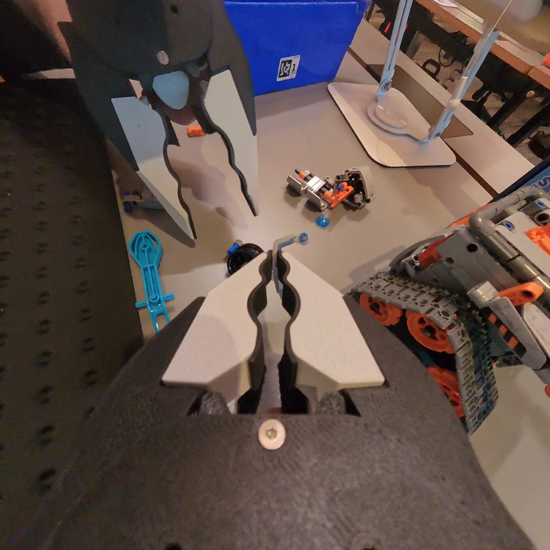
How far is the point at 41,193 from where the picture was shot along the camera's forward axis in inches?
7.74

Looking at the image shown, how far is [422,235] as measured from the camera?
290 millimetres

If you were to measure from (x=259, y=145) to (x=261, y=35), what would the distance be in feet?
0.432

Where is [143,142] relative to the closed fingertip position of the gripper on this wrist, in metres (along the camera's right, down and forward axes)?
(-0.088, -0.073, 0.001)

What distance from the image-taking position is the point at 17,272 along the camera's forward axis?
16.5 centimetres

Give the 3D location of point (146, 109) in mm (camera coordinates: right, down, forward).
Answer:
(-81, -105, 146)

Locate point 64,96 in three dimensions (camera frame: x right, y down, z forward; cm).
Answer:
(-23.5, -19.8, 25.7)

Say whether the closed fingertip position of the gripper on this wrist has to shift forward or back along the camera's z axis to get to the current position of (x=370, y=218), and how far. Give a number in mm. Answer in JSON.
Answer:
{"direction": "forward", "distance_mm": 134}

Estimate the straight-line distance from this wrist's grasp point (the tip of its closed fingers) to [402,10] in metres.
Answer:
0.436

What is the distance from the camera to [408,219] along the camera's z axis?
0.298 meters

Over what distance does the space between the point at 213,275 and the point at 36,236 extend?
0.448 feet

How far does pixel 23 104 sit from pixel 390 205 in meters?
0.426

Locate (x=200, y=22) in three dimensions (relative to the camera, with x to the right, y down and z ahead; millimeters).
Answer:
(-43, -145, 133)

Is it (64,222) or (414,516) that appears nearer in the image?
(414,516)

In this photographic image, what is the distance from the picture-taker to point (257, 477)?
0.043 metres

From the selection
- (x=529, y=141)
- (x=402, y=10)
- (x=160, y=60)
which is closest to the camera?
(x=160, y=60)

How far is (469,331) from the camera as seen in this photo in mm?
145

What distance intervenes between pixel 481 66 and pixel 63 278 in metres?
2.133

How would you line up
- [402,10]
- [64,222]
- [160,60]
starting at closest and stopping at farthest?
[160,60] → [64,222] → [402,10]

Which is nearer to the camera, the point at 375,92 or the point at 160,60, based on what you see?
the point at 160,60

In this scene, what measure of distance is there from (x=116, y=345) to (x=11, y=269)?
95 mm

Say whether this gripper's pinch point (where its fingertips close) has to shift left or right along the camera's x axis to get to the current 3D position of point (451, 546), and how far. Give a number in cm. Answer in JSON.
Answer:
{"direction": "right", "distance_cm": 2.7}

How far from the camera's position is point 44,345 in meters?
0.148

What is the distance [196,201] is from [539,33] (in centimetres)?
35.2

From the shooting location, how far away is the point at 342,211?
0.283 m

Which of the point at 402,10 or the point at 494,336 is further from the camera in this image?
the point at 402,10

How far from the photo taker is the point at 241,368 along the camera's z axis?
68mm
